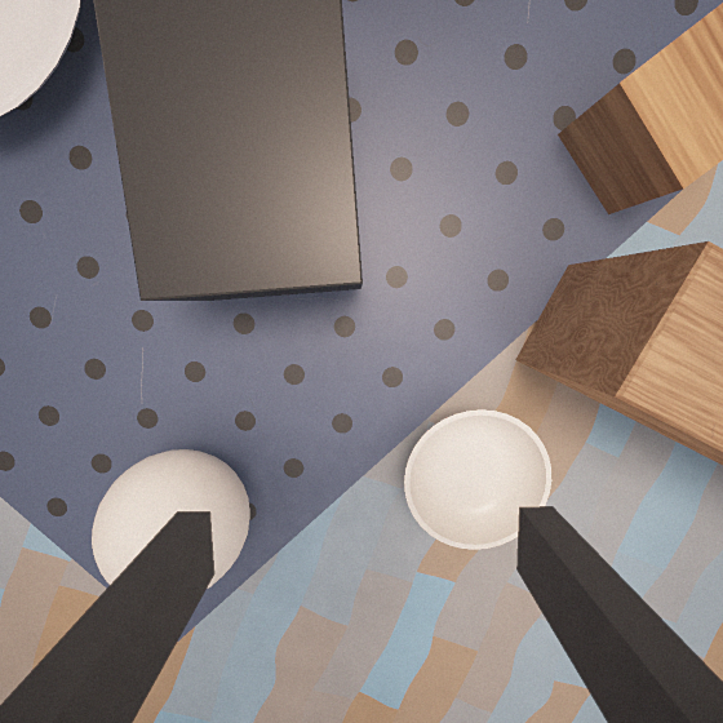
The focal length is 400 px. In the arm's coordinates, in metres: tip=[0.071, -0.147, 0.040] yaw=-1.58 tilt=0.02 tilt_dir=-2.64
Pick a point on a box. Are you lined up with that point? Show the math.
Box: at (233, 145)
Going straight down, the gripper lands at: (360, 405)
Offset right in the picture ≈ -0.045 m
Offset up in the picture ≈ 0.117 m
Picture right, in the arm's axes = (cos(yaw), sin(yaw)) = (cos(-1.58), sin(-1.58)) = (-0.009, -1.000)
Picture up, in the arm's axes = (-sin(yaw), cos(yaw)) = (1.000, -0.009)
Move = offset right × picture right + offset up × picture up = -0.045 × (-0.009, -1.000) + 0.117 × (1.000, -0.009) = (0.117, 0.044) m
Target = tip + move = (0.071, -0.147) + (0.117, 0.044) = (0.188, -0.103) m
Length of the move = √(0.117² + 0.044²) = 0.125 m
Lined up (within 0.02 m)? 0.125 ≥ 0.02, so no
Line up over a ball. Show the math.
Ball: at (160, 498)
Going straight down, the gripper lands at: (360, 405)
Offset right in the picture ≈ -0.090 m
Offset up in the picture ≈ -0.025 m
Picture right, in the arm's axes = (cos(yaw), sin(yaw)) = (cos(-1.58), sin(-1.58)) = (-0.009, -1.000)
Picture up, in the arm's axes = (-sin(yaw), cos(yaw)) = (1.000, -0.009)
Move = offset right × picture right + offset up × picture up = -0.090 × (-0.009, -1.000) + (-0.025) × (1.000, -0.009) = (-0.024, 0.090) m
Target = tip + move = (0.071, -0.147) + (-0.024, 0.090) = (0.047, -0.057) m
Length of the move = √((-0.024)² + 0.090²) = 0.093 m
Lined up before the move (within 0.02 m)? 0.093 ≥ 0.02, so no
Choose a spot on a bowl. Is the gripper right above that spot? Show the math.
Bowl: at (477, 478)
Going straight down, the gripper lands at: (360, 405)
Offset right in the picture ≈ 0.068 m
Offset up in the picture ≈ -0.045 m
Picture right, in the arm's axes = (cos(yaw), sin(yaw)) = (cos(-1.58), sin(-1.58)) = (-0.009, -1.000)
Picture up, in the arm's axes = (-sin(yaw), cos(yaw)) = (1.000, -0.009)
Move = offset right × picture right + offset up × picture up = 0.068 × (-0.009, -1.000) + (-0.045) × (1.000, -0.009) = (-0.046, -0.068) m
Target = tip + move = (0.071, -0.147) + (-0.046, -0.068) = (0.025, -0.215) m
Length of the move = √((-0.046)² + (-0.068)²) = 0.082 m
Lined up (within 0.02 m)? 0.082 ≥ 0.02, so no
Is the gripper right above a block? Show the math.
Block: at (656, 123)
Going straight down, the gripper lands at: (360, 405)
Offset right in the picture ≈ 0.125 m
Offset up in the picture ≈ 0.131 m
Picture right, in the arm's axes = (cos(yaw), sin(yaw)) = (cos(-1.58), sin(-1.58)) = (-0.009, -1.000)
Picture up, in the arm's axes = (-sin(yaw), cos(yaw)) = (1.000, -0.009)
Move = offset right × picture right + offset up × picture up = 0.125 × (-0.009, -1.000) + 0.131 × (1.000, -0.009) = (0.130, -0.126) m
Target = tip + move = (0.071, -0.147) + (0.130, -0.126) = (0.201, -0.273) m
Length of the move = √(0.130² + (-0.126)²) = 0.181 m
Lined up (within 0.02 m)? 0.181 ≥ 0.02, so no
